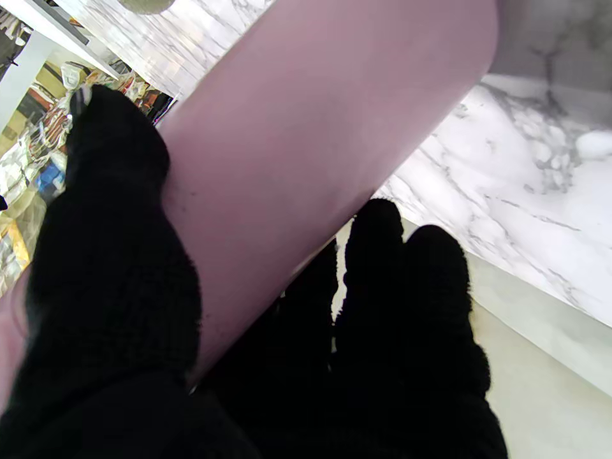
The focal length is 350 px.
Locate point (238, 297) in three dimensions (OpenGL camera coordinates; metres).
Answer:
(-0.020, -0.019, -0.098)

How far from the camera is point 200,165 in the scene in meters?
0.085

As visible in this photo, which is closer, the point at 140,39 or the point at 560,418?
the point at 560,418

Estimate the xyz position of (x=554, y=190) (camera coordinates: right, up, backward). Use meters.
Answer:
(0.116, 0.018, -0.173)

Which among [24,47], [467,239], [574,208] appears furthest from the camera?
[24,47]

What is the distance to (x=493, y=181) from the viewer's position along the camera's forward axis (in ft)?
0.664

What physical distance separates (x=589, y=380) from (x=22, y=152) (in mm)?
2666

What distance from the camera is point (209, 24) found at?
26.5 cm

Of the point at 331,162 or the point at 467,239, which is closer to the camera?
the point at 331,162

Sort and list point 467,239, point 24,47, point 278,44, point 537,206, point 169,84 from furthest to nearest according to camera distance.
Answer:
point 24,47, point 169,84, point 467,239, point 537,206, point 278,44

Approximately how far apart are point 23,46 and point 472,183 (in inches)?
126.24

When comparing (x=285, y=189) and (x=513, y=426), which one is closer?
(x=285, y=189)

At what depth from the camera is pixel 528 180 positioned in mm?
179

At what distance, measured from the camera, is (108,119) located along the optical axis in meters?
0.069

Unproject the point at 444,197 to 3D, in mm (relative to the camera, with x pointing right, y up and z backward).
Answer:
(102, 24, -270)

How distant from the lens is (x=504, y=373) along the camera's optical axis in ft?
1.409

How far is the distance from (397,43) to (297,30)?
0.087ft

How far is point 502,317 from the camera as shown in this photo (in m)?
0.445

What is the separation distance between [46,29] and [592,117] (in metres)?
1.659

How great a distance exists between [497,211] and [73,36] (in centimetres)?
142.9

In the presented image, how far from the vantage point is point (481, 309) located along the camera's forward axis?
1.516 feet

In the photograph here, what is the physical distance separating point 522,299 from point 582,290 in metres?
0.200

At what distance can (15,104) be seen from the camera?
2368 millimetres
